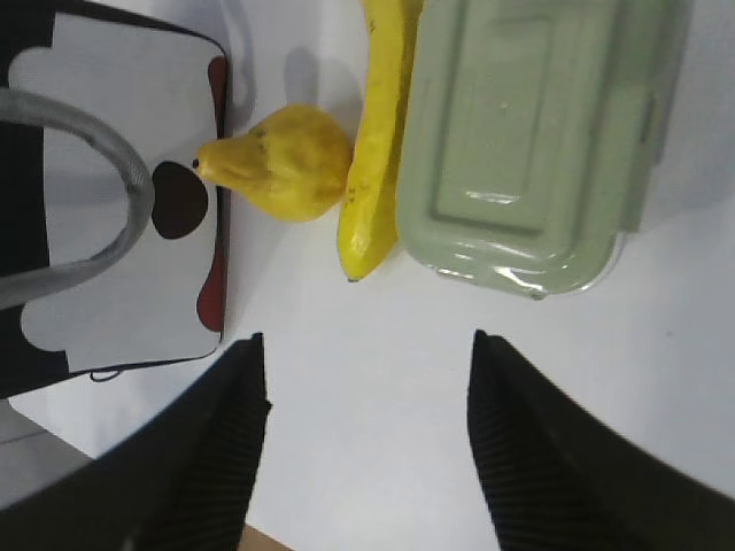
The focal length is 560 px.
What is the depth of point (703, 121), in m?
0.24
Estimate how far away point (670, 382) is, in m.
0.25
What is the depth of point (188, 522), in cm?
7.3
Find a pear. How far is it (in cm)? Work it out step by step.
Pixel: (281, 160)
Opposite edges: (258, 124), (303, 221)
Size in the image = sqrt((303 - 258)**2 + (221 - 124)**2) = 107 px
Actual size ~ 6.2 cm
Distance from the camera = focal length * actual size / size in the image = 560 * 6.2 / 107 = 32.4 cm
